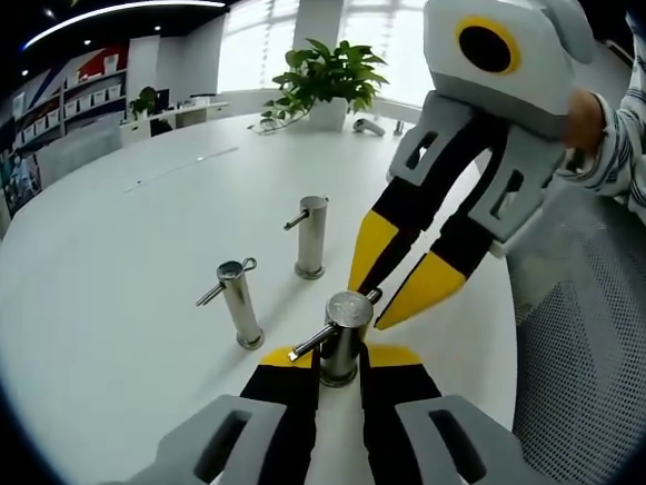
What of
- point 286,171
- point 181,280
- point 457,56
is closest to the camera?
point 457,56

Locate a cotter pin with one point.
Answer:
(311, 342)

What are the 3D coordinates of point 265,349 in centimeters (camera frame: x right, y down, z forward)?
(-3.8, 6.9, 13.8)

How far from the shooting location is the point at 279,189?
329mm

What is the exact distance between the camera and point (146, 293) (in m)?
0.16

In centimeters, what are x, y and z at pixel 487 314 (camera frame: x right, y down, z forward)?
(14.8, 6.6, 16.9)

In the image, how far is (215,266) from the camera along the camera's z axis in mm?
194

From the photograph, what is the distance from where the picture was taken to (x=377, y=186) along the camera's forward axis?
0.37 metres

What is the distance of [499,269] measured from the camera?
222mm

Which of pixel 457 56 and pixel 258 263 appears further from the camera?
pixel 258 263

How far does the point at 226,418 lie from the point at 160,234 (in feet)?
0.79

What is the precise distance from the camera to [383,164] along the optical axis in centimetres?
49.2

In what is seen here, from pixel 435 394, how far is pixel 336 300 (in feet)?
0.18

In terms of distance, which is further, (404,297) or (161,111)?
(161,111)

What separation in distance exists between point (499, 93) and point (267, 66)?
11.513 ft

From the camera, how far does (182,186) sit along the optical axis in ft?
1.07

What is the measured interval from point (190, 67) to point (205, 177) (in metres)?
4.77

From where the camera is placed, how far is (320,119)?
2.430 feet
